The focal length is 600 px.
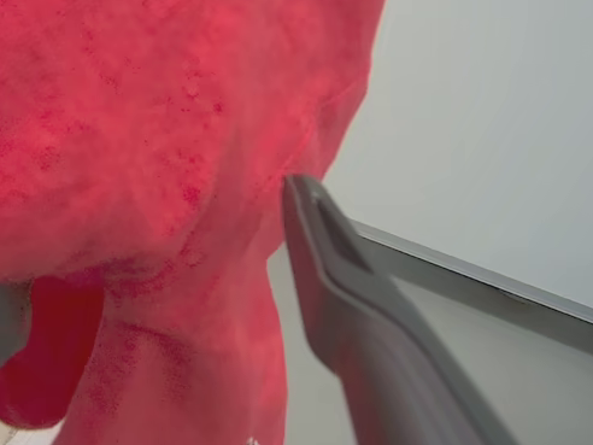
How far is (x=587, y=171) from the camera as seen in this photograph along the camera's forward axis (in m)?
0.68

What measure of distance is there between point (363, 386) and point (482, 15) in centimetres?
60.9

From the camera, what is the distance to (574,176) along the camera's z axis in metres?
0.69

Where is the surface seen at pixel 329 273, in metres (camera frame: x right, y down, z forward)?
(0.004, 0.007, 0.090)

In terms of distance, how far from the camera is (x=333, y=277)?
0.09 m

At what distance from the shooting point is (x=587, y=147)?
0.67 metres

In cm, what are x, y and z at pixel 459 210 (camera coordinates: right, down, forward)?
(18.1, -1.7, 75.1)

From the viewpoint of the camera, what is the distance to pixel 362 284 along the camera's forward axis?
89 millimetres

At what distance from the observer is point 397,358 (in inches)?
3.12

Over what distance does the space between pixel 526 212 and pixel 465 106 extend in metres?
0.14

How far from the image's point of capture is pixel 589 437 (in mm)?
735

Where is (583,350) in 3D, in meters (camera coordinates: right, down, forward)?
(0.332, 0.147, 0.834)

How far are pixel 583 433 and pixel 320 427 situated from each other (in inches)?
11.07

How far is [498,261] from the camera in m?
0.77

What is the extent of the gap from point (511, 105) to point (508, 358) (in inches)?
12.03

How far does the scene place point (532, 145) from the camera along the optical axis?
68.2 centimetres
